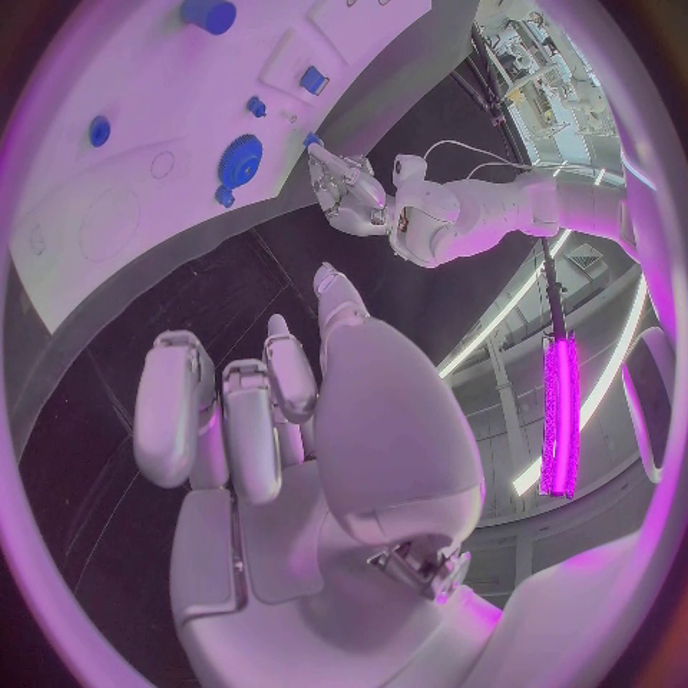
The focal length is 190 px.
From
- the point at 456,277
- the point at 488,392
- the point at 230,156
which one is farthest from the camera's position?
the point at 488,392

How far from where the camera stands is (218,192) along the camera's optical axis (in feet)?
0.62

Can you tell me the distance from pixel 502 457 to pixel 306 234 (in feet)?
10.11

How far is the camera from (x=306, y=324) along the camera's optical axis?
3.268 feet

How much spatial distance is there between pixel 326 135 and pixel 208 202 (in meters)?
0.25

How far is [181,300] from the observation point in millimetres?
565

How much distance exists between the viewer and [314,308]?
39.65 inches

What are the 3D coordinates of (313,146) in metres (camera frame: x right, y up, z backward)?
(-0.037, 0.242, -0.236)

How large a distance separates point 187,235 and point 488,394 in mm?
3262

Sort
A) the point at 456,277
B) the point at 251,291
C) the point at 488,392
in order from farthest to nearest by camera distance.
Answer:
the point at 488,392
the point at 456,277
the point at 251,291

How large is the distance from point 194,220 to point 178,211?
37 mm

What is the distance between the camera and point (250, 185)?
24.6cm

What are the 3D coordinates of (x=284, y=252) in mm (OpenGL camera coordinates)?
(-260, 358, -889)

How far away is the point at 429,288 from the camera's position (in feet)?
3.37

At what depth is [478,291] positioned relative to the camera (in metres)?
1.04

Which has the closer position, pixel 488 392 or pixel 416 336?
pixel 416 336

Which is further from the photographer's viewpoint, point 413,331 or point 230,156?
point 413,331

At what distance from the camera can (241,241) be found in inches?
29.64

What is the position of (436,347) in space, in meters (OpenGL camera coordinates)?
(0.658, -0.019, -1.190)

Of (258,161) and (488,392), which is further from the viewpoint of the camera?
(488,392)

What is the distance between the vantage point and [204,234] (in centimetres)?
24.1

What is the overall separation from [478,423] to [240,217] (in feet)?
10.63

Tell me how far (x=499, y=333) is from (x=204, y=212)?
358.1cm
